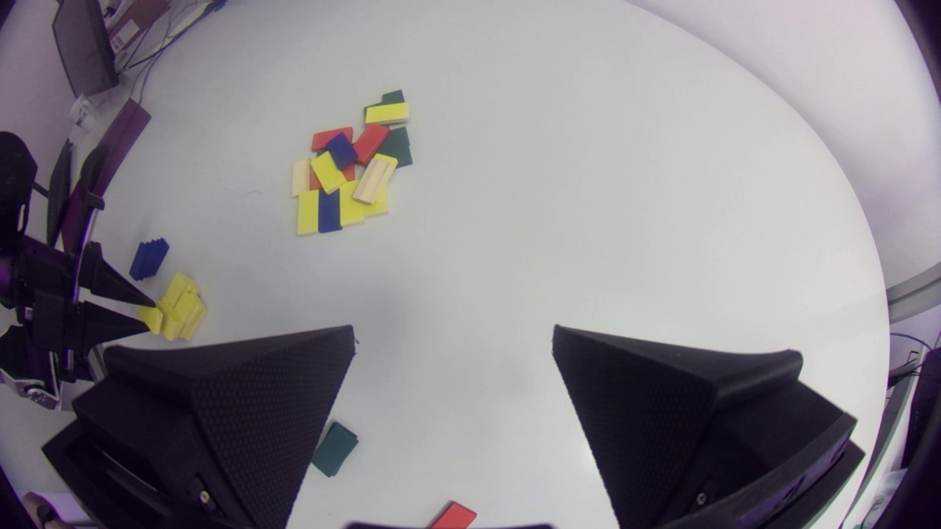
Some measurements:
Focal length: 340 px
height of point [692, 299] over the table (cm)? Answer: Measured up from the table, point [692, 299] is at 0.0 centimetres.
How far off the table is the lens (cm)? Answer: The camera is 24.7 centimetres above the table.
